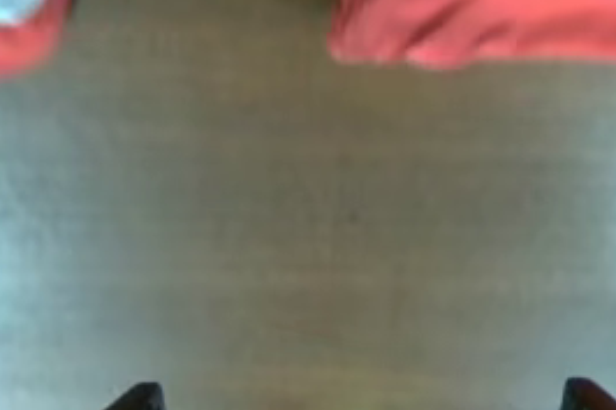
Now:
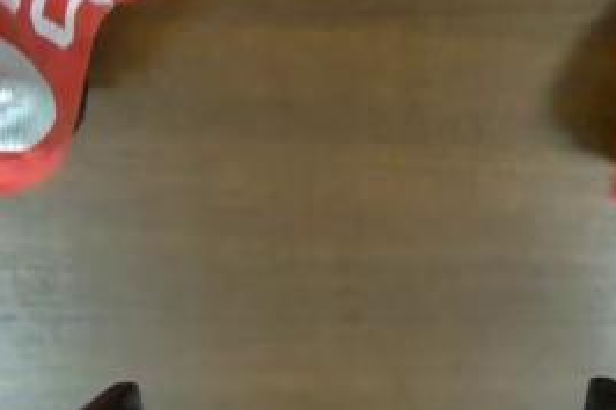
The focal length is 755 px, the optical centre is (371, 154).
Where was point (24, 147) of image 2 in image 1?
[13, 19]
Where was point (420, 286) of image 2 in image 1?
[421, 182]
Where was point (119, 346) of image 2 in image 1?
[118, 244]
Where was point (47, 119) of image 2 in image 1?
out of view
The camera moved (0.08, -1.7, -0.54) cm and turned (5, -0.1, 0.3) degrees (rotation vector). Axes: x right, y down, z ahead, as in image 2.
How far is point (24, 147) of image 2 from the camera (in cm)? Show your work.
Match in image 1: (13, 19)
Lens distortion: small
Corrected for the turn = (13, 19) rotated by (-5, 0.1, -0.3) degrees = (18, 88)
Parallax in y = 88 − 147 = -59 px
Pixels from centre = 88 − 154 = -66 px
Depth = (focal length × move down − pixels from centre × move ahead) ÷ parallax = (755 × (-1.7) − (-66) × (-0.54)) ÷ (-59) = (-1283.5 − 35.64) ÷ (-59) = -1319.14 ÷ (-59) = 22.4 cm
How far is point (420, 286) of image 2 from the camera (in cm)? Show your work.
Match in image 1: (421, 182)
Lens distortion: small
Corrected for the turn = (421, 182) rotated by (-5, 0.1, -0.3) degrees = (423, 248)
Parallax in y = 248 − 286 = -38 px
Pixels from centre = 248 − 154 = 94 px
Depth = (focal length × move down − pixels from centre × move ahead) ÷ parallax = (755 × (-1.7) − 94 × (-0.54)) ÷ (-38) = (-1283.5 − (-50.76)) ÷ (-38) = -1232.74 ÷ (-38) = 32.4 cm
